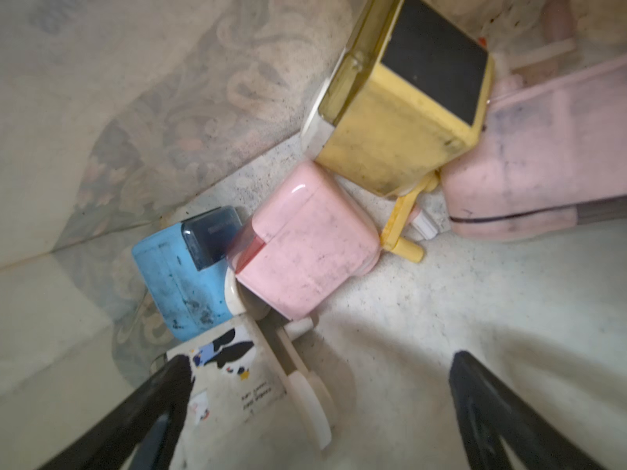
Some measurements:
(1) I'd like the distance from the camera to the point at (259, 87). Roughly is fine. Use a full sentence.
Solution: The depth of the point at (259, 87) is 0.15 meters.
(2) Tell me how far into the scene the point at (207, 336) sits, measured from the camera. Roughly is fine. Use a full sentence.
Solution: The picture puts the point at (207, 336) at a depth of 0.15 meters.
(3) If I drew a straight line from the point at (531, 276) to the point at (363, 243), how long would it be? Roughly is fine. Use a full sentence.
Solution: A straight line from the point at (531, 276) to the point at (363, 243) would be 0.09 meters long.
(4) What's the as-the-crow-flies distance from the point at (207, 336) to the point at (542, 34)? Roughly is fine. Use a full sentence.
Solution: The point at (542, 34) lies at a distance from the point at (207, 336) of about 0.23 meters.
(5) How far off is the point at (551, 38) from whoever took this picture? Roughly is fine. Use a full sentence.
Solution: The range from the camera to the point at (551, 38) is 0.13 meters.
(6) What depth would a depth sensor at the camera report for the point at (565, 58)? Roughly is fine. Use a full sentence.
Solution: From the viewpoint of this photo, the point at (565, 58) is 0.13 meters away.
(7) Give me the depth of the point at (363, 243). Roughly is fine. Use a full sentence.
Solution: The point at (363, 243) is at a depth of 0.15 meters.
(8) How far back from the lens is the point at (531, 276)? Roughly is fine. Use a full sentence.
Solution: The range from the camera to the point at (531, 276) is 0.14 meters.
